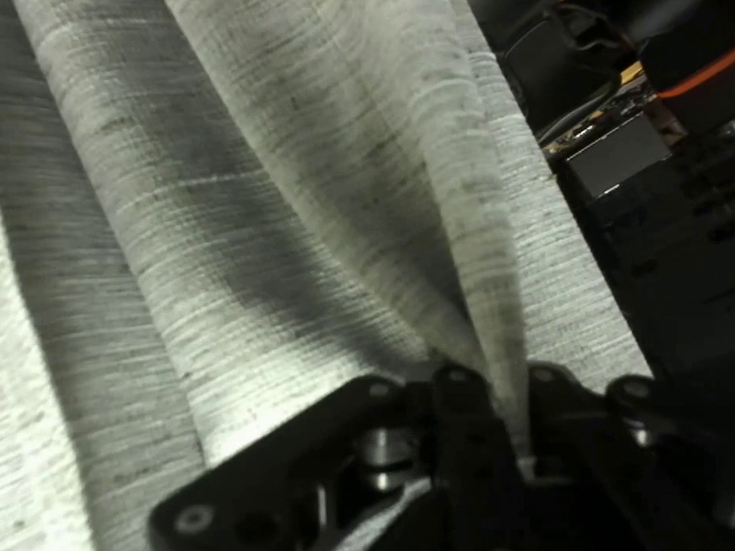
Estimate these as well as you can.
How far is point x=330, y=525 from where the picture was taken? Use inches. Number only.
4.2
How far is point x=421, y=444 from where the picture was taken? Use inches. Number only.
4.9
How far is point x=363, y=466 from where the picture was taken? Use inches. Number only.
4.8
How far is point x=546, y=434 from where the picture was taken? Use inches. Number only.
4.3
